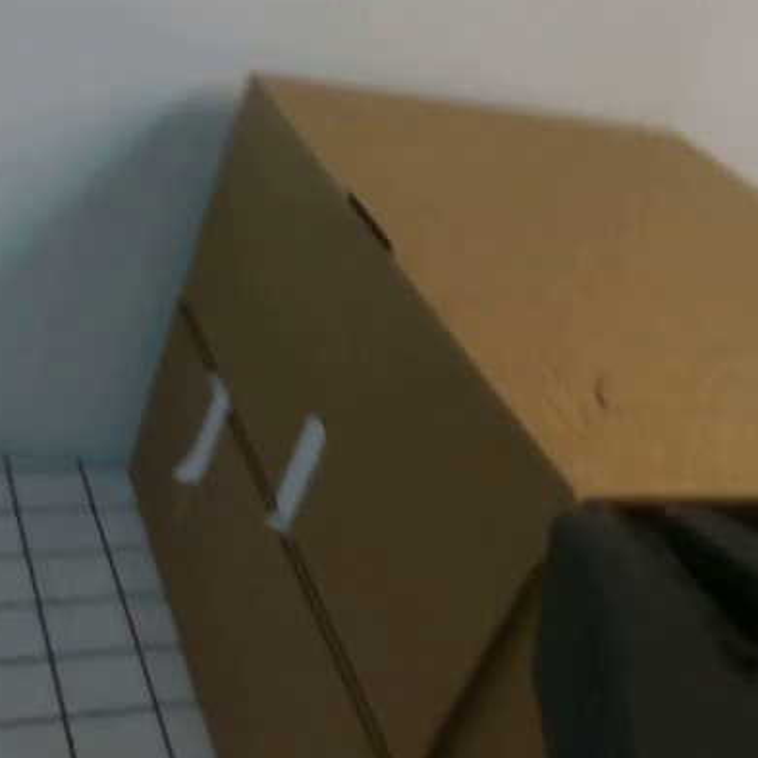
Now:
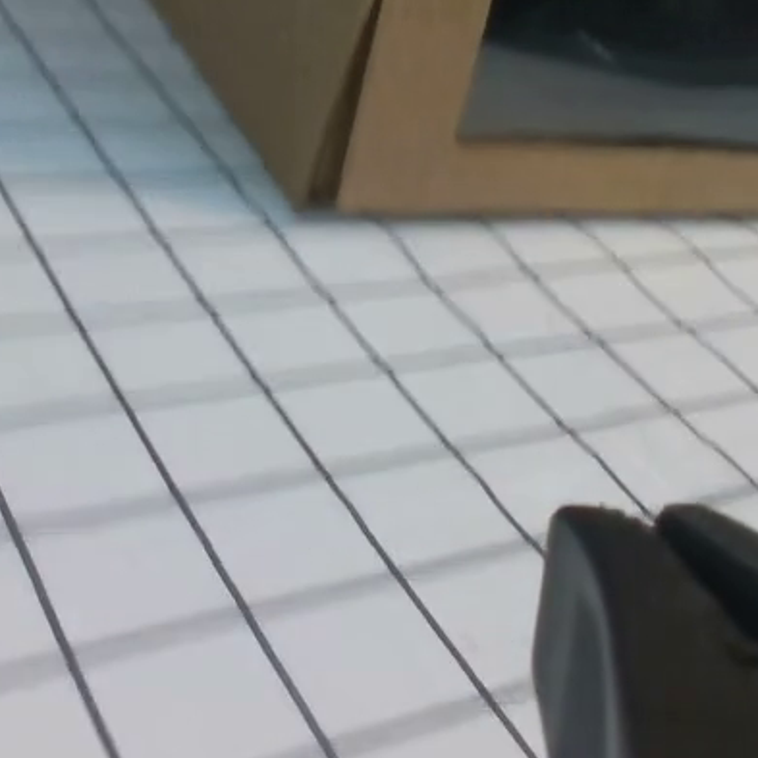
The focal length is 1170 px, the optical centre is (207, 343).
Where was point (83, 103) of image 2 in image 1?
out of view
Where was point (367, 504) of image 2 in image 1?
out of view
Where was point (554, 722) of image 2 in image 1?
on the gripper
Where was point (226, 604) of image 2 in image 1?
out of view
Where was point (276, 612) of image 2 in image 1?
out of view
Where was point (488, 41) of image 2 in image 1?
out of view
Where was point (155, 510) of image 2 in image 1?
out of view
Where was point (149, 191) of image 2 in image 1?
out of view
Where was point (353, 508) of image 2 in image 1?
out of view
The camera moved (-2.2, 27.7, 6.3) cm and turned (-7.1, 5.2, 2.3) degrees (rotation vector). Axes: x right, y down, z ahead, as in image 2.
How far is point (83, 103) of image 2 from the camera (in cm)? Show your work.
In image 1: out of view, so can't triangulate
Estimated depth ≈ 46.9 cm
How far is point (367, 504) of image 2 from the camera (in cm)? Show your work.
In image 1: out of view, so can't triangulate
Estimated depth ≈ 32.3 cm
